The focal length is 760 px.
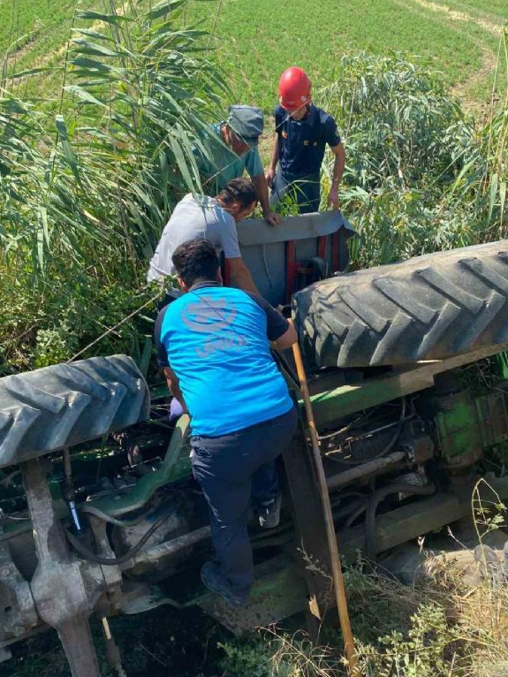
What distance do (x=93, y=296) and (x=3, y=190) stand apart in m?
0.59

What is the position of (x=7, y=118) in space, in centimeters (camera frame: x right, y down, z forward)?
(-113, -100, 350)

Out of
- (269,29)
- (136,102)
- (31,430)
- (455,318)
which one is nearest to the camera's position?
(31,430)

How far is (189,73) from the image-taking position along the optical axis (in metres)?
3.77

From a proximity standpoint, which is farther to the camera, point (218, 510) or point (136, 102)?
point (136, 102)

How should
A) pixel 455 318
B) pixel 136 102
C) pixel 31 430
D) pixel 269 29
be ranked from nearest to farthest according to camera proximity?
pixel 31 430
pixel 455 318
pixel 136 102
pixel 269 29

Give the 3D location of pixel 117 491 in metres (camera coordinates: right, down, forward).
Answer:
(-0.52, 0.59, 2.92)

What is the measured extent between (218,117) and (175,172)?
1.75 ft

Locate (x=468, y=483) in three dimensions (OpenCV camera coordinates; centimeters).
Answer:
(99, 66, 348)

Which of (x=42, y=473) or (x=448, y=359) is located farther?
(x=448, y=359)

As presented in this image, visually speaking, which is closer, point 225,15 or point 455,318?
point 455,318

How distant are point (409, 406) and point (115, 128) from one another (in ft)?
6.28

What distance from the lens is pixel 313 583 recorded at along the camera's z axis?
3.00 meters

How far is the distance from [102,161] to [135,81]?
1.28ft

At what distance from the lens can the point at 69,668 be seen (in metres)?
3.23

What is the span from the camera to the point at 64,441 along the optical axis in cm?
255

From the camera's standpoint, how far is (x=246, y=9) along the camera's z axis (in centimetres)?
2631

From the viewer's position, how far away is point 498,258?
3.09 m

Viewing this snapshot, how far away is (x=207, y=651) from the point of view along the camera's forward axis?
131 inches

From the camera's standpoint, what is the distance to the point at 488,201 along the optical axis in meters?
4.45

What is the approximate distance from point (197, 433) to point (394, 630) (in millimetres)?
992

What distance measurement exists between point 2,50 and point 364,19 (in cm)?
2335

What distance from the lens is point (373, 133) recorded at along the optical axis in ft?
18.1
